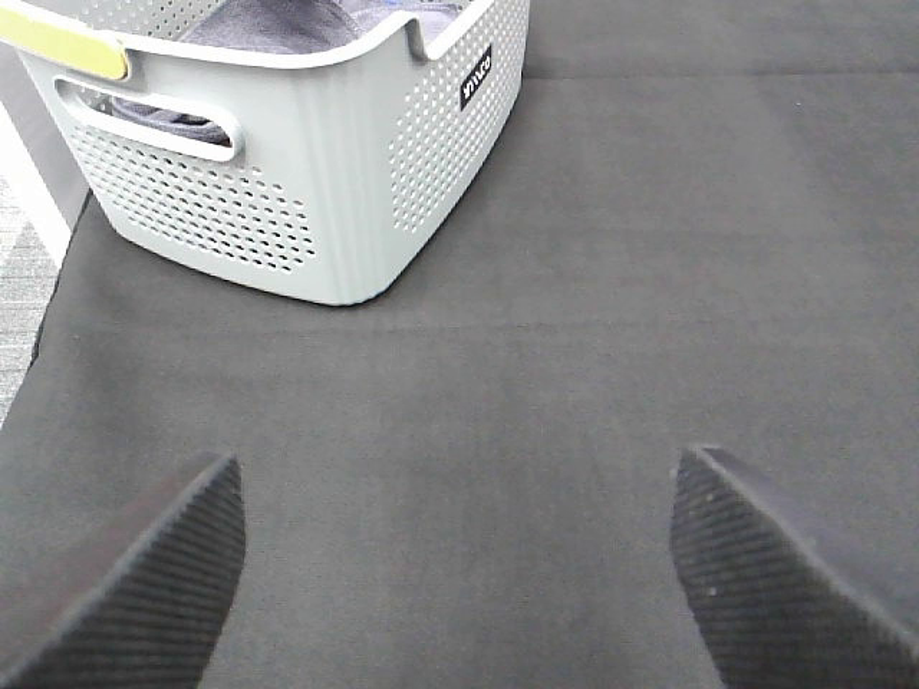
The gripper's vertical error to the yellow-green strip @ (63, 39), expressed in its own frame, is 74 mm up.
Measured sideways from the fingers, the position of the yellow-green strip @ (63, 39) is 196 mm left.
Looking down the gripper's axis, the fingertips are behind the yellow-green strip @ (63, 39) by 291 mm.
